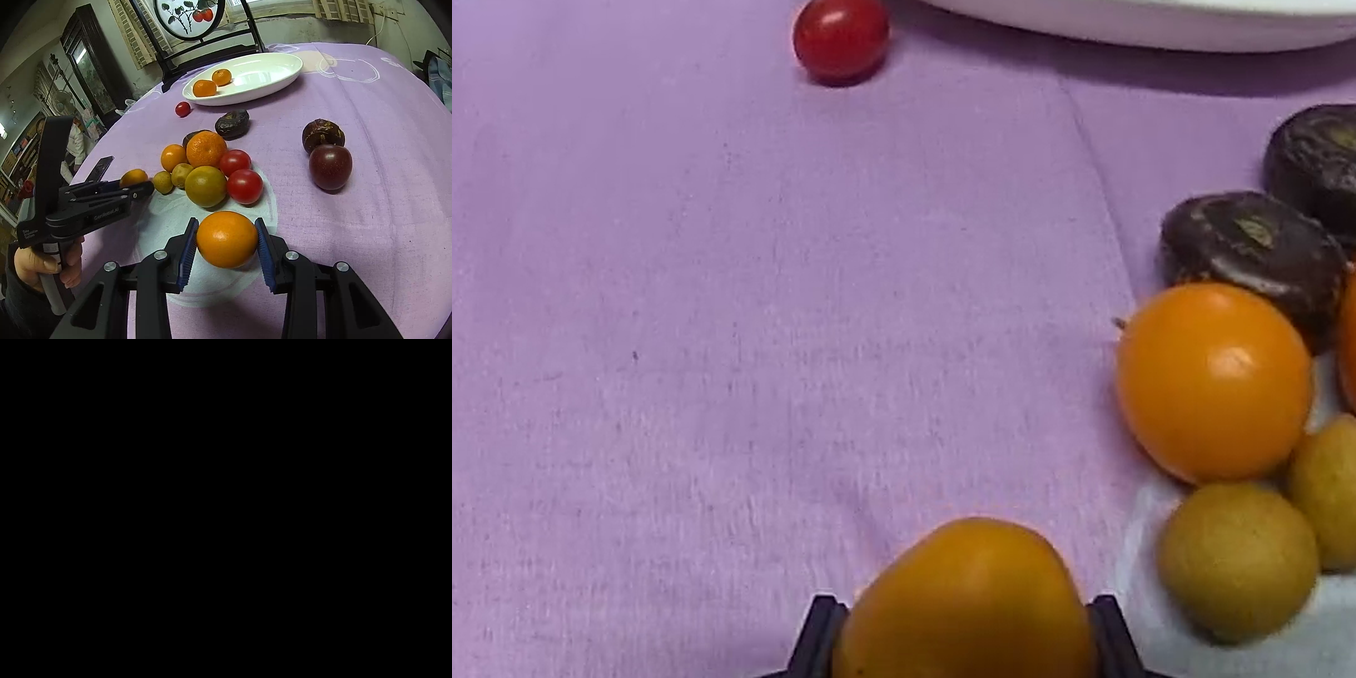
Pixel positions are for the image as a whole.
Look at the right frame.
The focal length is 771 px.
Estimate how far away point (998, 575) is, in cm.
9.7
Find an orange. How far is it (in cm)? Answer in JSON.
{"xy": [966, 656], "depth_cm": 9.2}
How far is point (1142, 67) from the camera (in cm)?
21.4
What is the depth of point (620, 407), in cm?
15.1
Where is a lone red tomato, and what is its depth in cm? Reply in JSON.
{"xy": [840, 34], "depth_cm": 20.0}
